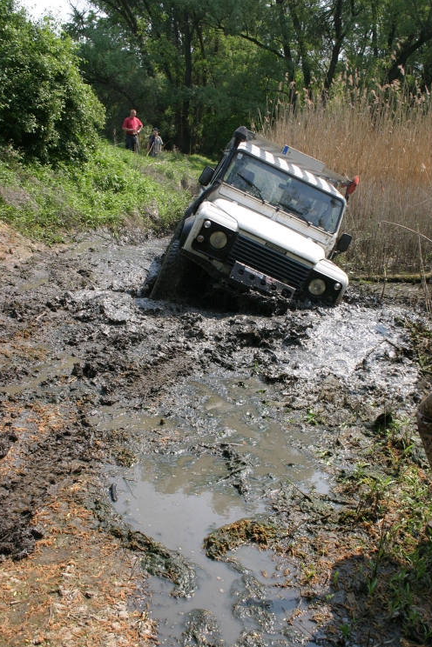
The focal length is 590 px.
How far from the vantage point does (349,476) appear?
3.57 meters

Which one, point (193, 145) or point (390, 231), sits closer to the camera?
point (390, 231)

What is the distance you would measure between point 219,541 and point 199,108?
2782 centimetres

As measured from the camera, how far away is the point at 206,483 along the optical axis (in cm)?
336

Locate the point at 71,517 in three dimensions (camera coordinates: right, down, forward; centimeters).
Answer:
(-70, 95, 287)

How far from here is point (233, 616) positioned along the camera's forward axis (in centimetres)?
244

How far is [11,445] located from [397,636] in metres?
2.24

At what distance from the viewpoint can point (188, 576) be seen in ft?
8.62

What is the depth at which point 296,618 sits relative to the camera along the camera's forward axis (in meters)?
2.46

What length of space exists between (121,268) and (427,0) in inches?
863

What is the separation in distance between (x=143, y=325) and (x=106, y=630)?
3634mm

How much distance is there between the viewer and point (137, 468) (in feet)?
11.2

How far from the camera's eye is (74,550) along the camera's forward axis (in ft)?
8.70

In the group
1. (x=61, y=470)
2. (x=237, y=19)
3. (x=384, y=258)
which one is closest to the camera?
(x=61, y=470)

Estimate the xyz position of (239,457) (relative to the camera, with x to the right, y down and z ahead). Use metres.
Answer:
(0.14, 0.83, 3.65)

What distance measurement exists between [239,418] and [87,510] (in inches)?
59.0

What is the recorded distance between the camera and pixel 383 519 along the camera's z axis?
304 centimetres

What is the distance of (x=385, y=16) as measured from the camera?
24515 millimetres

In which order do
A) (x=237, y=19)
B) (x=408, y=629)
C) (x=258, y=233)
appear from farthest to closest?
(x=237, y=19) > (x=258, y=233) > (x=408, y=629)

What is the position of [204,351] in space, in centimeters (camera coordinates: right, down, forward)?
(-11, 25, 528)

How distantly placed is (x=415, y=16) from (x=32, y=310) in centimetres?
2360

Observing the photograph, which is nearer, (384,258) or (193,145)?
(384,258)

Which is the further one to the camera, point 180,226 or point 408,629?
point 180,226
